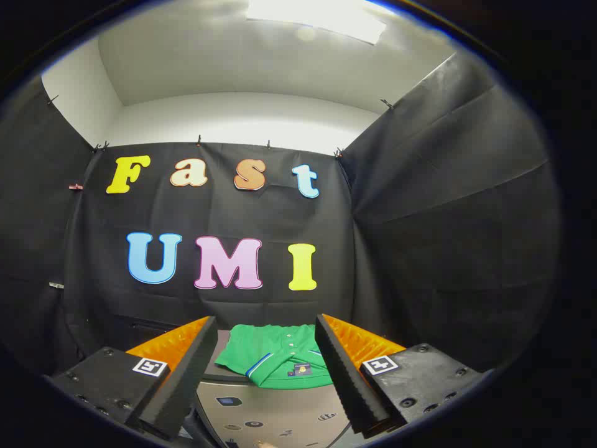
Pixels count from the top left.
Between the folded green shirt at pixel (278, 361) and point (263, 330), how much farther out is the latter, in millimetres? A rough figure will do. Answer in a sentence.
Point (263, 330) is farther from the camera than the folded green shirt at pixel (278, 361) by 170 millimeters.
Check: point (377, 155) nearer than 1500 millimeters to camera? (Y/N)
Y.
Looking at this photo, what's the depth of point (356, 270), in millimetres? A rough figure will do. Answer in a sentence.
Point (356, 270) sits 1106 millimeters from the camera.
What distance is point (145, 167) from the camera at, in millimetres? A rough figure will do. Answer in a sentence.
In camera coordinates, point (145, 167) has a depth of 1033 millimeters.
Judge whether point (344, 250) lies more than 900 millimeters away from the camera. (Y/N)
Y.
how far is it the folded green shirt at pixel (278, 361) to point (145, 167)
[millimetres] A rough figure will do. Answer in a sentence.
Measured point to point, the folded green shirt at pixel (278, 361) and point (145, 167) are 1435 millimeters apart.
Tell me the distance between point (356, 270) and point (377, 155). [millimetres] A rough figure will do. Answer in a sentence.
The real-world distance between point (356, 270) and point (377, 155) is approximately 747 millimeters.
